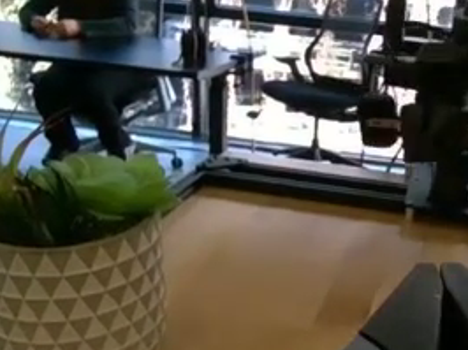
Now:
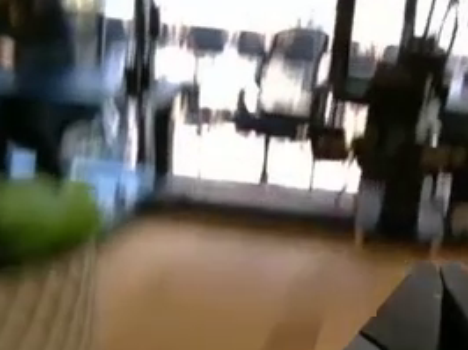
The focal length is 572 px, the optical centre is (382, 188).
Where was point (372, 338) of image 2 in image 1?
on the gripper
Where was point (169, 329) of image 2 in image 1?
[228, 298]
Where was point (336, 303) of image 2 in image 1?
[387, 279]
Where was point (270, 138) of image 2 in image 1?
[320, 112]
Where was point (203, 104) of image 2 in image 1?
[256, 78]
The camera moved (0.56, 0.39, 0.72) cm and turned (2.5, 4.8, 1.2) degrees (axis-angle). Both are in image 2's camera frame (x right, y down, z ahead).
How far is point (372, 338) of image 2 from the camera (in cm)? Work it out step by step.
Same point in image 1: it moves with the camera, so can't triangulate
Depth by eye ≈ 7.2 cm
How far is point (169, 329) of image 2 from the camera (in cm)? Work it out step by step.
Same point in image 1: (228, 298)
Lens distortion: small
Corrected for the turn = (228, 298) rotated by (-2.5, -4.8, -1.2) degrees = (176, 331)
Disparity in x = 176 - 169 = 7 px, too small to triangulate
Depth by eye ≈ 54.0 cm
